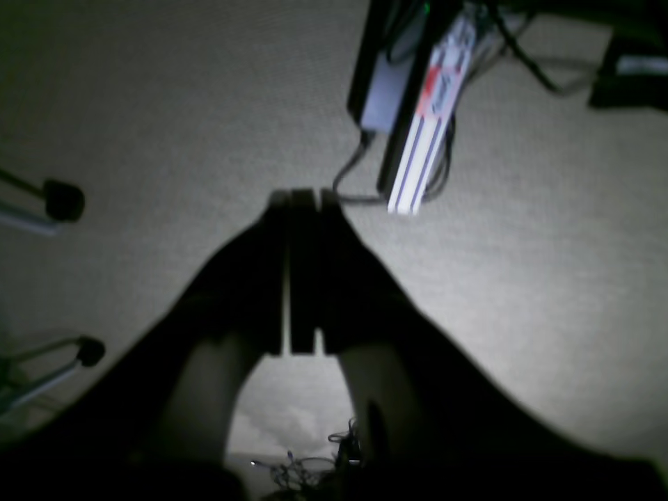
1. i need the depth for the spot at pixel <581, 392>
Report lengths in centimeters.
About 124.8 centimeters.
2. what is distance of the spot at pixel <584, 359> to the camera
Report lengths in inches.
45.3 inches from the camera.
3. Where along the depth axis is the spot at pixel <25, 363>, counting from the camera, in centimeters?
104.6 centimeters from the camera.
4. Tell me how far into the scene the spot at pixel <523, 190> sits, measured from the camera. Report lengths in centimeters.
Around 80.6 centimeters.
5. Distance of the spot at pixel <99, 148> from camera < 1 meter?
Yes
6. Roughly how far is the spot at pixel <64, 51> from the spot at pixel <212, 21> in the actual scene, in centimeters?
That's roughly 26.8 centimeters.
